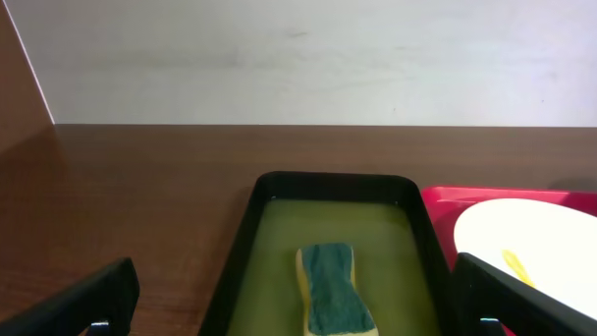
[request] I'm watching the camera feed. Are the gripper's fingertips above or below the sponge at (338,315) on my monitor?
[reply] Above
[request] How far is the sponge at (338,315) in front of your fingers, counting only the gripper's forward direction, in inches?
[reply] About 3.6 in
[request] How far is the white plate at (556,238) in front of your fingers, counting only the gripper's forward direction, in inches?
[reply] About 7.6 in
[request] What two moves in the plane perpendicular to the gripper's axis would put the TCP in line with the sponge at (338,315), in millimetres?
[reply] 32 mm right; 137 mm down
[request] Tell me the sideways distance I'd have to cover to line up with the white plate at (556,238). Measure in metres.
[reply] 0.276 m right
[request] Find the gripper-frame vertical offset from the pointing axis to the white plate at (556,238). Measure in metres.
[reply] 0.150 m down
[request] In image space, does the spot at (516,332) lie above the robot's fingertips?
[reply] No
